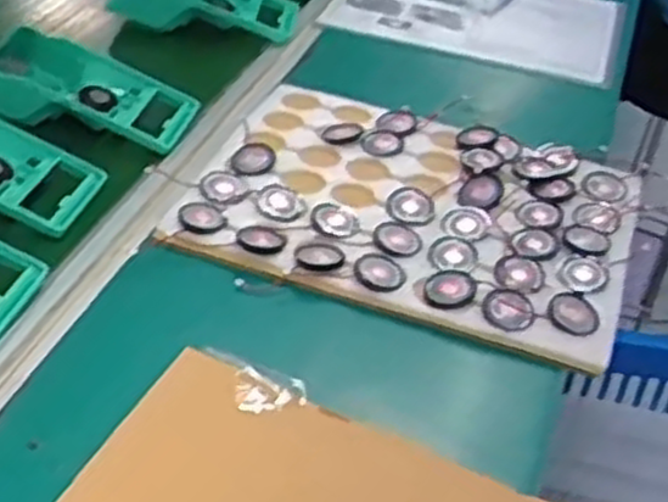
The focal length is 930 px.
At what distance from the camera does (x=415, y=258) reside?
683 mm

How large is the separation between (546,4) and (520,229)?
536 millimetres

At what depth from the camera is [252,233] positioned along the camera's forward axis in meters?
0.68

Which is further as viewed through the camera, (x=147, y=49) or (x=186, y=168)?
(x=147, y=49)

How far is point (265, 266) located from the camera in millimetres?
662

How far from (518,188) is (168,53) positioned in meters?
0.44

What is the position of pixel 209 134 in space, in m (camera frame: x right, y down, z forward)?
(-0.106, -0.099, 0.796)

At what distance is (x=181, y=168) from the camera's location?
30.00 inches

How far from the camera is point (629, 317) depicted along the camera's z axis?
77.41 inches

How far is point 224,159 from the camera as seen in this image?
0.76m

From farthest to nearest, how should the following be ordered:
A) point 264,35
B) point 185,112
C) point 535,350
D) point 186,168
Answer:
point 264,35 > point 185,112 > point 186,168 > point 535,350

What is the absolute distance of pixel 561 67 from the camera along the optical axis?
102.4 centimetres

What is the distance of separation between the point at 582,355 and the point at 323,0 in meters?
0.60

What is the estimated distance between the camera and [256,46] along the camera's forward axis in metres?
0.96

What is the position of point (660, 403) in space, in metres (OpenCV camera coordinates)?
(0.349, 0.164, 0.994)

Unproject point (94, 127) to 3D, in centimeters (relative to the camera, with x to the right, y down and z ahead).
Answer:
(-20.5, -10.6, 79.5)

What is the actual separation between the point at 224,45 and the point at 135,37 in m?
0.10

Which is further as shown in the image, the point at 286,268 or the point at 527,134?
the point at 527,134

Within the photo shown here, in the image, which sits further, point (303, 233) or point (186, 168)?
point (186, 168)

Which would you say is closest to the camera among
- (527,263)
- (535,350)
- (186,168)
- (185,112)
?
(535,350)

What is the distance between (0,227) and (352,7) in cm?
54.3

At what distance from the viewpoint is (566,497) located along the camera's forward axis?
107.5 centimetres

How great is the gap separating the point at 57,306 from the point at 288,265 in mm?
163
